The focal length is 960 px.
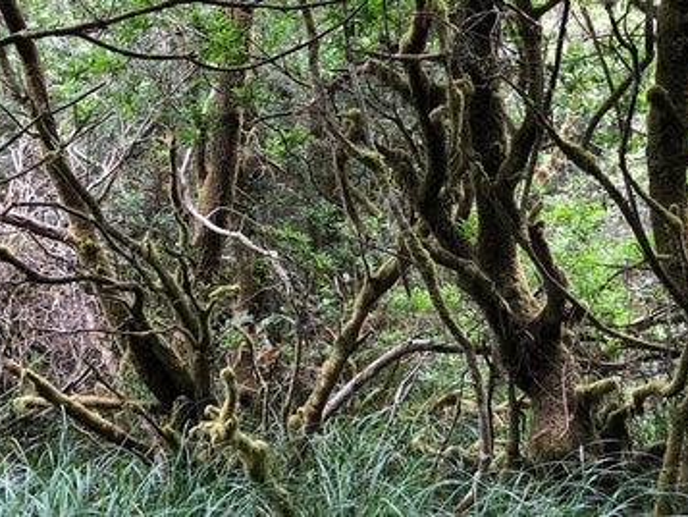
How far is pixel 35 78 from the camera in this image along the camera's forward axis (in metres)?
3.76

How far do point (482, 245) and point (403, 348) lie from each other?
73 centimetres

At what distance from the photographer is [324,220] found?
667 cm

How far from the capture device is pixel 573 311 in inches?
158

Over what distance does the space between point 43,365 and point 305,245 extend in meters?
1.70

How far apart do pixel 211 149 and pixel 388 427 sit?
8.44 feet

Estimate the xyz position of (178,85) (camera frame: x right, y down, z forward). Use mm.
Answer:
(-855, -889, 4899)

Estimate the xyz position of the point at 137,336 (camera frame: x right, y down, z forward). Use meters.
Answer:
(-0.91, 0.34, 4.18)

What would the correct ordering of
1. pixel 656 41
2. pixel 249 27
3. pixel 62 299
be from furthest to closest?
pixel 62 299, pixel 249 27, pixel 656 41

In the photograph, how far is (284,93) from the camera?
562 cm

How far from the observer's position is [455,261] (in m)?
3.71

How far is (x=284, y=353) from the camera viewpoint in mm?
5784

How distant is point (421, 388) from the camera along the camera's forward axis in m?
5.83

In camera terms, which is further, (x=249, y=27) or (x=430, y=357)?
(x=430, y=357)

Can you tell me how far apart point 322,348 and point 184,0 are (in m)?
4.13

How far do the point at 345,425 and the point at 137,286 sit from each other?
1.31 meters

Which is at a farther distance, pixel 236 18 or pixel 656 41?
pixel 236 18

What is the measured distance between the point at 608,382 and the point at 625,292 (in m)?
0.85

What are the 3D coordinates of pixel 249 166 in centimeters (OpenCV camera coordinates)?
(-70, -68, 709)

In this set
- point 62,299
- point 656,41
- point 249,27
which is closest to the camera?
point 656,41

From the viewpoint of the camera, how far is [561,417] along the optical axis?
397 centimetres

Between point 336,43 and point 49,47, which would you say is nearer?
point 336,43

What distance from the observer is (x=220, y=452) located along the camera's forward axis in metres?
3.86
